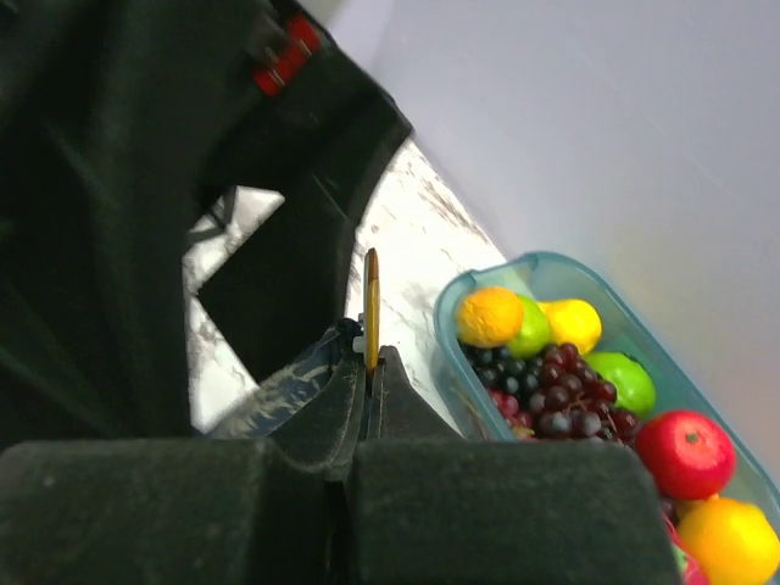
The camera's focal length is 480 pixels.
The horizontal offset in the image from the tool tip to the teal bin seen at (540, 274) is 174 millimetres to the right.
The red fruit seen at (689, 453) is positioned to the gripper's right.
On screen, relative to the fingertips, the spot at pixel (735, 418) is lower.
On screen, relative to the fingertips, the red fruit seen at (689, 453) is lower.
